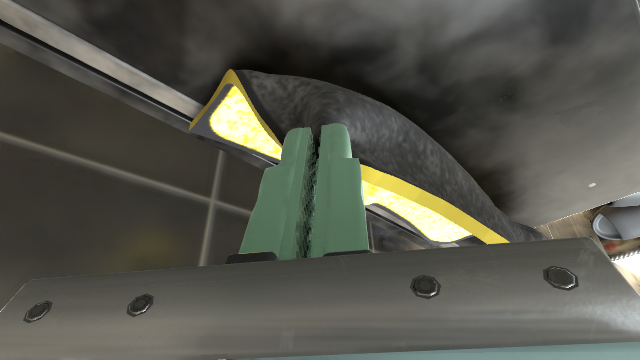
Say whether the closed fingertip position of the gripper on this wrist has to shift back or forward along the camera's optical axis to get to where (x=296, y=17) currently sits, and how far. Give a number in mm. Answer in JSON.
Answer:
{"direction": "forward", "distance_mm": 27}

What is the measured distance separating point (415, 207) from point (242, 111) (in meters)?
0.18

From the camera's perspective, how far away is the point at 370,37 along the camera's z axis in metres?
0.19

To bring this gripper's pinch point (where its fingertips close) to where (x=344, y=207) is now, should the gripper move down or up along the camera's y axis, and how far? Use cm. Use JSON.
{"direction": "down", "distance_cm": 2.2}

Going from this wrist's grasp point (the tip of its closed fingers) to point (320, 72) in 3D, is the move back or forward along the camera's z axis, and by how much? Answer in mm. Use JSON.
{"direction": "forward", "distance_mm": 55}

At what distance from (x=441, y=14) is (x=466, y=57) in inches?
1.32

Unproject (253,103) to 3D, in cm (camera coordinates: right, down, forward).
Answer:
(-3.4, -3.9, 18.3)

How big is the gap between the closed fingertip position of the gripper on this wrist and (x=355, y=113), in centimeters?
3.3

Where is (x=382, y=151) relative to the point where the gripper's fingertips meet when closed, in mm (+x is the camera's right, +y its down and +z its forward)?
(34, -1, 40)

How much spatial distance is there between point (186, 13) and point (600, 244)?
1284 mm

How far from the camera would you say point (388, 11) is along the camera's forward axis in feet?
0.58

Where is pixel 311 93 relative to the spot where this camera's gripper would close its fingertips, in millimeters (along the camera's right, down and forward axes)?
(-4, -29, 27)

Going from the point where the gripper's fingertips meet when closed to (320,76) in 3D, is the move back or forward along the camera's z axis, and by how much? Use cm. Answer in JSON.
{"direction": "forward", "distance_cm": 5.7}

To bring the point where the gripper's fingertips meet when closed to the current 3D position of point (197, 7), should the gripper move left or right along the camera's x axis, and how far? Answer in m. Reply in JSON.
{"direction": "left", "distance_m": 0.060}

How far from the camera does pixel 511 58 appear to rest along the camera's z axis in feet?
0.67

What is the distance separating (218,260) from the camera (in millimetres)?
296

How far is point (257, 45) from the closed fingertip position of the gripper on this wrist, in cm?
7.8

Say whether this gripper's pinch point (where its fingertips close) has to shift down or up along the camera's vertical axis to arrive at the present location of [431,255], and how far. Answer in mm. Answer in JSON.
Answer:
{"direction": "down", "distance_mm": 28}

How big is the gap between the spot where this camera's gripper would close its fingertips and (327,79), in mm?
75

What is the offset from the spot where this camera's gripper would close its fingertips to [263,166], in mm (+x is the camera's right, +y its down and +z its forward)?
(-47, 3, 146)
